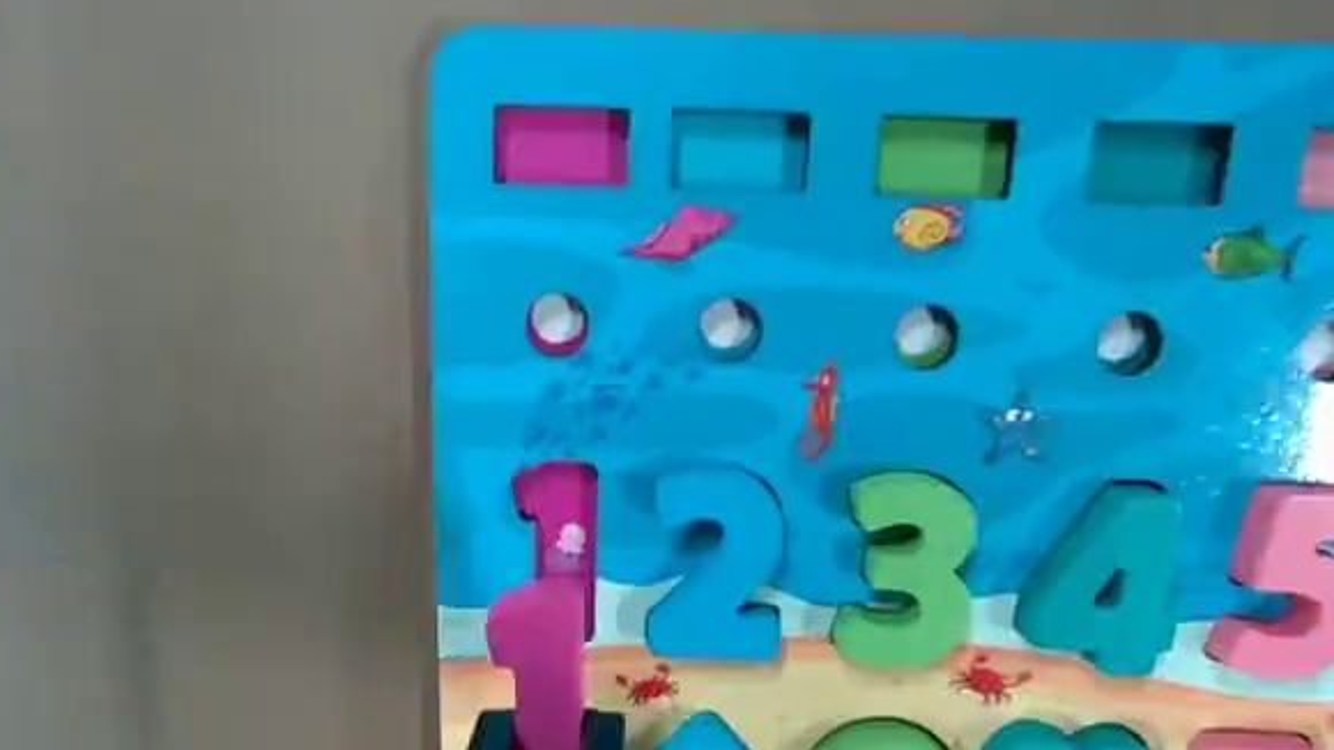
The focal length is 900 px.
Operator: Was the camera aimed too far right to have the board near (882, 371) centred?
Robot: no
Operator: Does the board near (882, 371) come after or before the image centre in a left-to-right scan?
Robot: after
